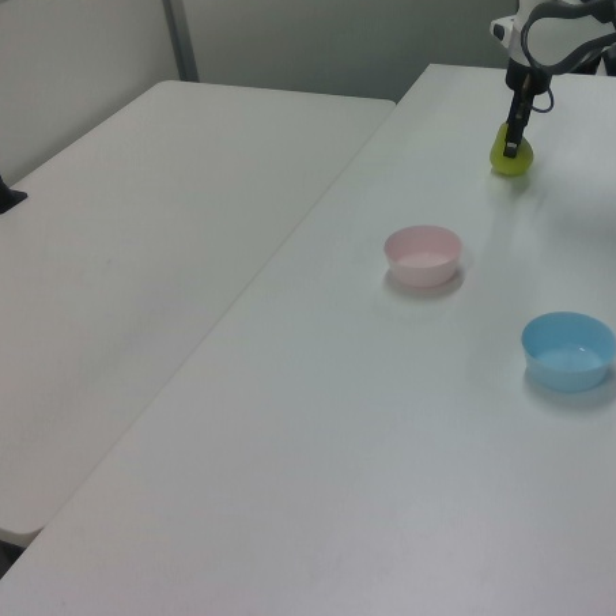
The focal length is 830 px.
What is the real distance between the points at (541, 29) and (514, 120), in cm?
22.1
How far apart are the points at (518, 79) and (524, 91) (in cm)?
2.2
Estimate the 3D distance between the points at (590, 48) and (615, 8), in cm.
6.4
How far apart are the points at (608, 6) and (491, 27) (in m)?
0.31
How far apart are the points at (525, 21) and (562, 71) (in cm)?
14.1
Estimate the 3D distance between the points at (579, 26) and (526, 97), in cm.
24.1
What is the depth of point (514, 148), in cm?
141.9
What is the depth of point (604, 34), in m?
1.10
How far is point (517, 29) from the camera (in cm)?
128.9
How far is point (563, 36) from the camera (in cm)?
113.1
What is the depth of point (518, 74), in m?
1.33
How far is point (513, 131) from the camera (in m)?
1.37
